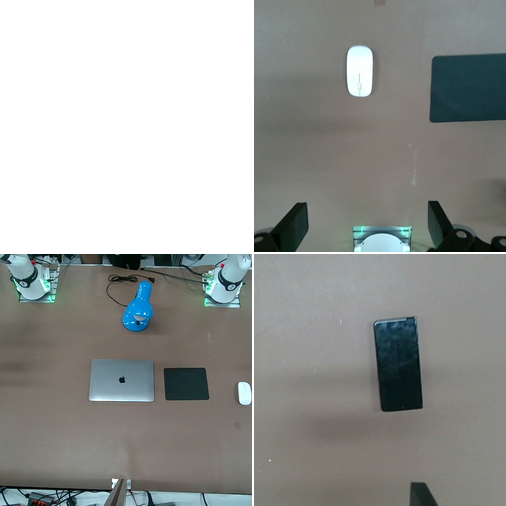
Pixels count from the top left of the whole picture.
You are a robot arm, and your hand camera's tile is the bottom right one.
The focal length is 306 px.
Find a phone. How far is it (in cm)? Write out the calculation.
Location: (399, 365)
Edge pixels: (394, 319), (402, 410)
Size in the image = sqrt((402 - 394)^2 + (410 - 319)^2) = 91 px
Physical size ≈ 15.6 cm
Depth = focal length * physical size / size in the image = 306 * 15.6 / 91 = 52.5 cm
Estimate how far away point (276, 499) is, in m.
0.569
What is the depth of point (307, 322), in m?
0.512
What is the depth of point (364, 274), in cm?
49.9
